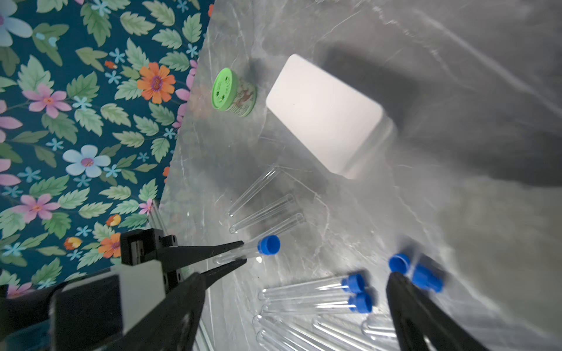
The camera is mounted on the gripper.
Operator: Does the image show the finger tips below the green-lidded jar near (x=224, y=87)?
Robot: Yes.
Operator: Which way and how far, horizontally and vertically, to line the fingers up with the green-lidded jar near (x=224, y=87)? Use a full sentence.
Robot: The sideways and vertical offset from the gripper's axis to the green-lidded jar near (x=224, y=87) is 114 mm to the left and 57 mm up.
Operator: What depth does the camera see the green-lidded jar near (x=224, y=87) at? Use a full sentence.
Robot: The green-lidded jar near (x=224, y=87) is at a depth of 336 mm.
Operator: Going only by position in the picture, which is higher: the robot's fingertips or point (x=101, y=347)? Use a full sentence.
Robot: The robot's fingertips are higher in the picture.
